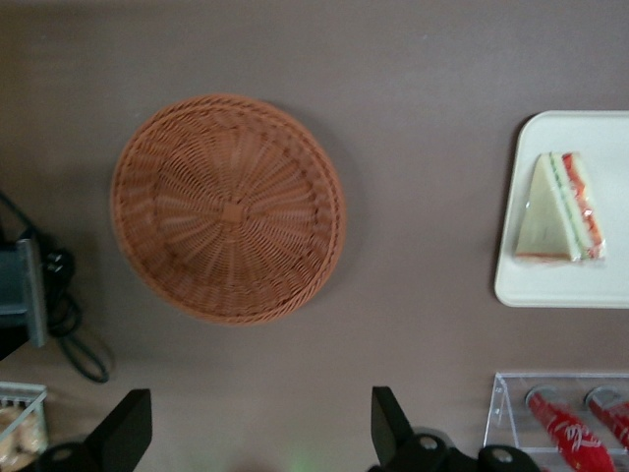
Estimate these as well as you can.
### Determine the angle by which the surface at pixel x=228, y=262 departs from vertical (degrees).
85 degrees

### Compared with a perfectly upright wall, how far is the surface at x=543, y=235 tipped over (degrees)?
6 degrees

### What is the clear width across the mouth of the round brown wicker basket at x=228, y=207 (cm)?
27.3cm

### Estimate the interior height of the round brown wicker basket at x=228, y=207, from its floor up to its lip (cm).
4.6cm

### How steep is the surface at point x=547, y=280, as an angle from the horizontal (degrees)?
0 degrees

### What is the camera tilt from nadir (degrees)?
17 degrees

